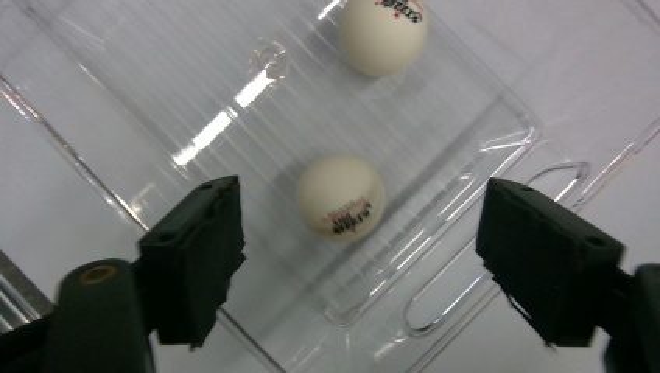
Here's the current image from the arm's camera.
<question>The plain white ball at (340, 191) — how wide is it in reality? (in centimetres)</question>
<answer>The plain white ball at (340, 191): about 4.1 centimetres.</answer>
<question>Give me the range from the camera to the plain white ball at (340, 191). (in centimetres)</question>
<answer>The plain white ball at (340, 191) sits about 15.1 centimetres away.</answer>
